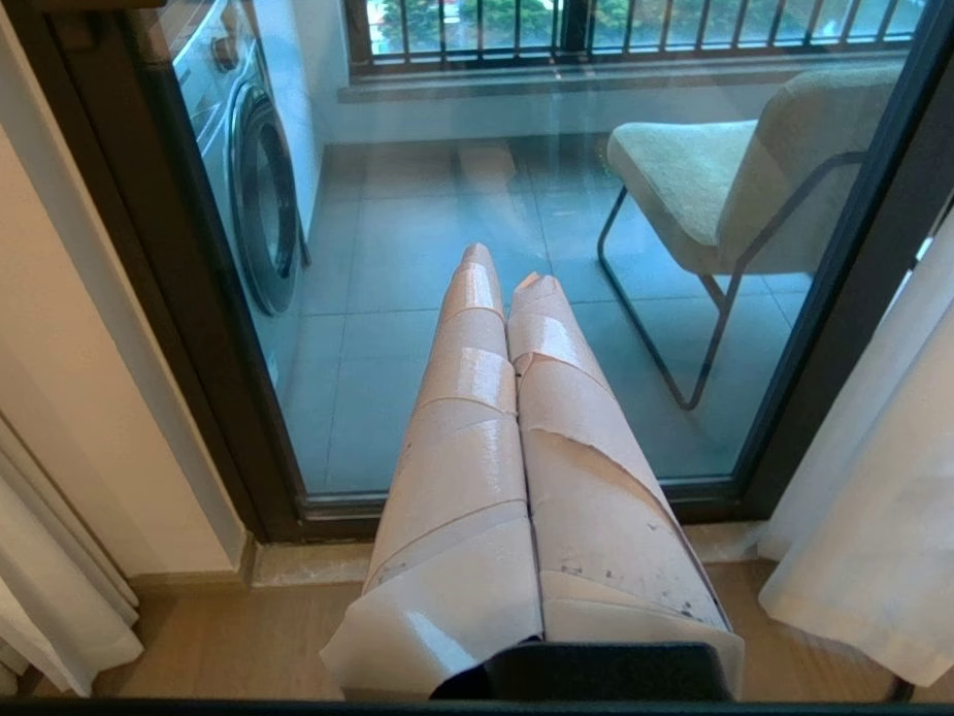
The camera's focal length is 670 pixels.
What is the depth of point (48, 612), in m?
1.04
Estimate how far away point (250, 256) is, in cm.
91.5
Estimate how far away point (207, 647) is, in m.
1.25
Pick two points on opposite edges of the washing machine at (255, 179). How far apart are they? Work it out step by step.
Actual span: about 10.5 cm
Edges: (211, 191), (291, 170)
Span in pixels = sqrt((291 - 211)^2 + (191 - 170)^2) = 83 px
